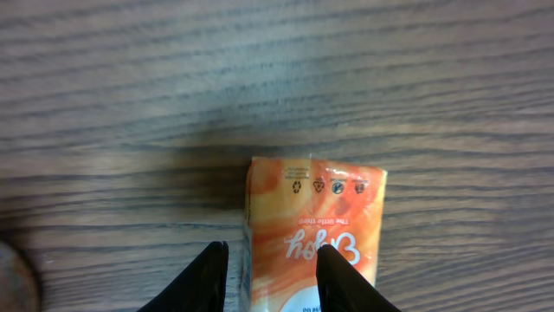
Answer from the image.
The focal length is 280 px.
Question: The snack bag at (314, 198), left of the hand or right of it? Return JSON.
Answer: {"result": "right"}

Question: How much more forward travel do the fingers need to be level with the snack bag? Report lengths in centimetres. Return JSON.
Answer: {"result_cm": 1.6}

